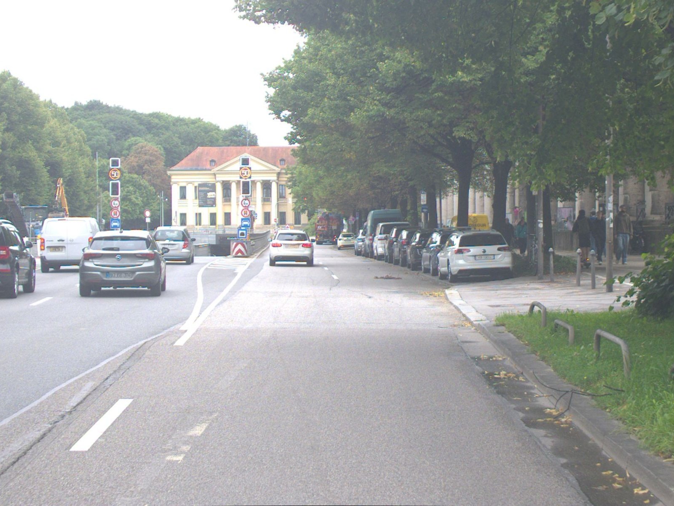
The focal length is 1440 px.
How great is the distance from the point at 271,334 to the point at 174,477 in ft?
39.0

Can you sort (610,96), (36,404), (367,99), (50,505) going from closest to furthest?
1. (50,505)
2. (36,404)
3. (610,96)
4. (367,99)

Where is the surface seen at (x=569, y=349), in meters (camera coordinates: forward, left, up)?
(15.85, -2.55, -1.05)

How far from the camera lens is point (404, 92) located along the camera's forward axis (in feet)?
128

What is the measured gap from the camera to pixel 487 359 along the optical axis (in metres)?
17.3

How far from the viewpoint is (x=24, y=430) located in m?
10.9

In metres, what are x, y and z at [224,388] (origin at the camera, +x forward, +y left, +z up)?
(13.72, 1.07, -1.29)

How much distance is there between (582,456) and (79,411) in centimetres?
428

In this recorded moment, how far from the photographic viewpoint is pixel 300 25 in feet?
61.1

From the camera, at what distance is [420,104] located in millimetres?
37344

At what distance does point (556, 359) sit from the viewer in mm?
15567

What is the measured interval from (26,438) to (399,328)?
12.4m

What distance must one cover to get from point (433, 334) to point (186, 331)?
3.67 meters

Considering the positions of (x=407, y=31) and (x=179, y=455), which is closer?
(x=179, y=455)

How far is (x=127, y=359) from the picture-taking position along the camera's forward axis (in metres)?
16.8

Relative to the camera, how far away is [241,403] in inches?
498

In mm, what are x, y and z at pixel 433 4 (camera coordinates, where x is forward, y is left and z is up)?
(17534, -1168, 2999)

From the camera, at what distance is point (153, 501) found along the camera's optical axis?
819cm

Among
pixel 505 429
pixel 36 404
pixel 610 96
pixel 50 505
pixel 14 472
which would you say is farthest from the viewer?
pixel 610 96

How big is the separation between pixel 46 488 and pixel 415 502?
215 cm

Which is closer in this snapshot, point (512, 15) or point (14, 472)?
point (14, 472)

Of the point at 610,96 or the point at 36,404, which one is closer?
the point at 36,404

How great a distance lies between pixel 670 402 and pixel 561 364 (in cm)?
513
